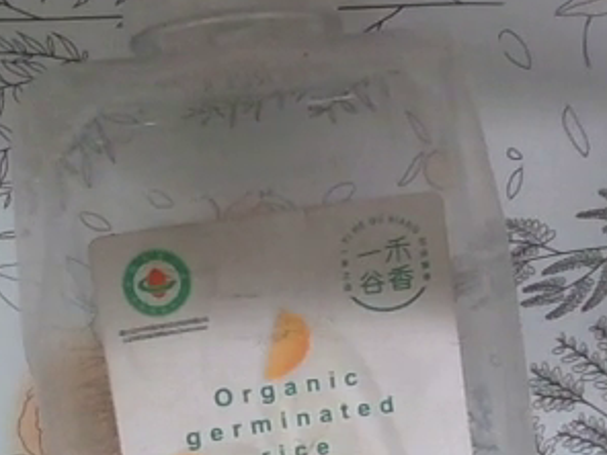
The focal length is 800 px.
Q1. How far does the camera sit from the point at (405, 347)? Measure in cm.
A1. About 13.7 centimeters.

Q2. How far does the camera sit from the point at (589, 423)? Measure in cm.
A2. About 19.5 centimeters.

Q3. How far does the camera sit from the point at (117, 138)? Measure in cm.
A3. About 13.7 centimeters.

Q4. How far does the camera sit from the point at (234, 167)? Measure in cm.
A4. About 13.4 centimeters.

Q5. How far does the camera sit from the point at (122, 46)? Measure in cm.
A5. About 18.2 centimeters.

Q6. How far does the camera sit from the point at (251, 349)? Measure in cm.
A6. About 13.5 centimeters.

